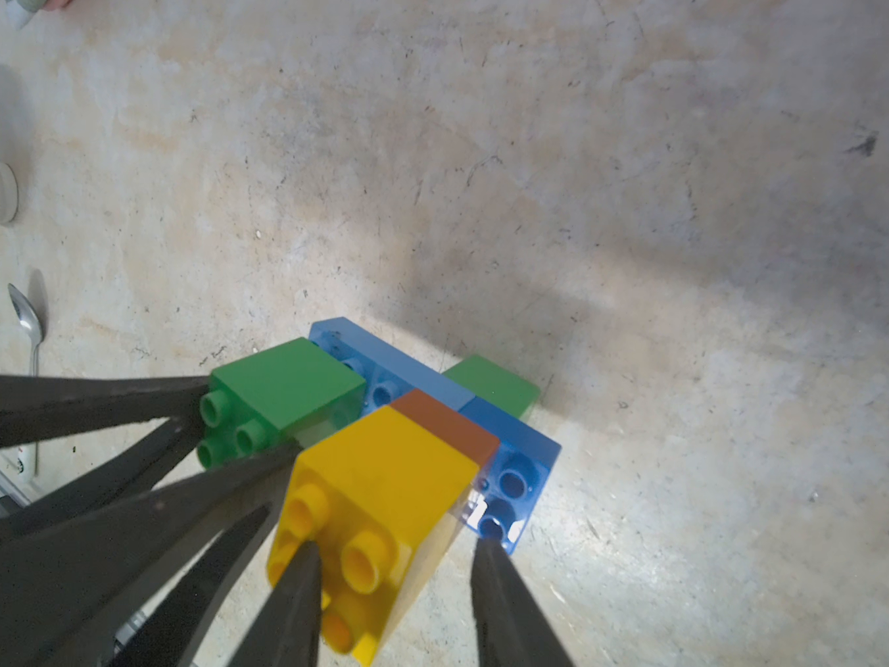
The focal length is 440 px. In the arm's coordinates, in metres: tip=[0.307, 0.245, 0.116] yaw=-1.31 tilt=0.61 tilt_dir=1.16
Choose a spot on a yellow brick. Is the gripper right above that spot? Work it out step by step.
Yellow brick: pixel (382, 466)
Spot straight below the gripper: (407, 549)
Offset right in the image ≈ -0.005 m
Offset up in the image ≈ 0.017 m
Image right, in the arm's axes = (cos(yaw), sin(yaw)) = (cos(-1.31), sin(-1.31)) = (0.258, -0.966)
Image up, in the arm's axes = (-sin(yaw), cos(yaw)) = (0.966, 0.258)
Move = offset right × image right + offset up × image up = -0.005 × (0.258, -0.966) + 0.017 × (0.966, 0.258) = (0.015, 0.009) m
Target = tip + move = (0.307, 0.245) + (0.015, 0.009) = (0.322, 0.254) m
Length of the move = √(0.015² + 0.009²) = 0.017 m
Lined up (within 0.02 m)? 0.017 < 0.02, so yes
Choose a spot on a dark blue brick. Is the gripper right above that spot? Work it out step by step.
Dark blue brick: pixel (519, 445)
Spot straight below the gripper: (407, 549)
Offset right in the image ≈ 0.012 m
Offset up in the image ≈ 0.008 m
Image right, in the arm's axes = (cos(yaw), sin(yaw)) = (cos(-1.31), sin(-1.31)) = (0.258, -0.966)
Image up, in the arm's axes = (-sin(yaw), cos(yaw)) = (0.966, 0.258)
Move = offset right × image right + offset up × image up = 0.012 × (0.258, -0.966) + 0.008 × (0.966, 0.258) = (0.011, -0.010) m
Target = tip + move = (0.307, 0.245) + (0.011, -0.010) = (0.318, 0.235) m
Length of the move = √(0.011² + (-0.010)²) = 0.015 m
Lined up (within 0.02 m)? 0.015 < 0.02, so yes
